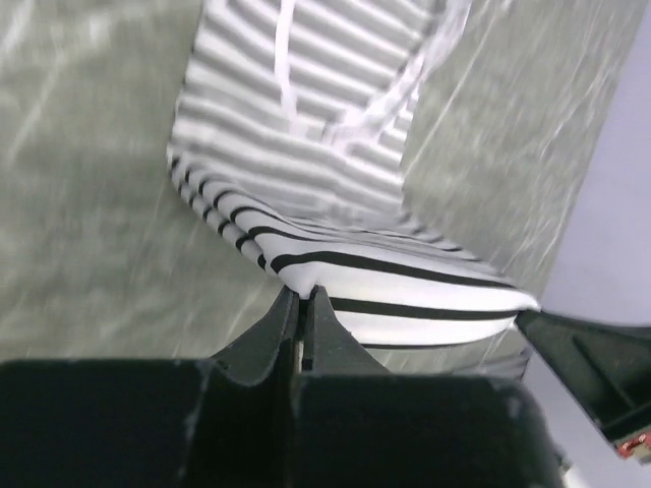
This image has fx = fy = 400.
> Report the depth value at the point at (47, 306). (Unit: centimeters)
22.3 centimeters
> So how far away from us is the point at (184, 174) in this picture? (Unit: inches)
9.5 inches
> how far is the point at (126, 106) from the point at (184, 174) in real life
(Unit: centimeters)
4.8 centimeters
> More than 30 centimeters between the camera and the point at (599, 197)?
yes
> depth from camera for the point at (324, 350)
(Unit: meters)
0.086 meters
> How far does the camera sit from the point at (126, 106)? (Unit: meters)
0.219 meters
